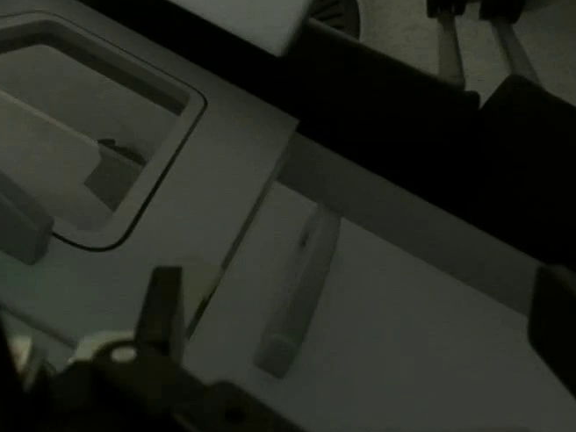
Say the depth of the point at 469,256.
49.6cm.

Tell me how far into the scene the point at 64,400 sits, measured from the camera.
10.8cm.

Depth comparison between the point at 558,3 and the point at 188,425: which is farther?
The point at 558,3.

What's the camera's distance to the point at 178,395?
9.7cm.

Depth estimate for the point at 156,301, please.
13.5cm.

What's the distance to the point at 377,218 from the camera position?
50.0cm.

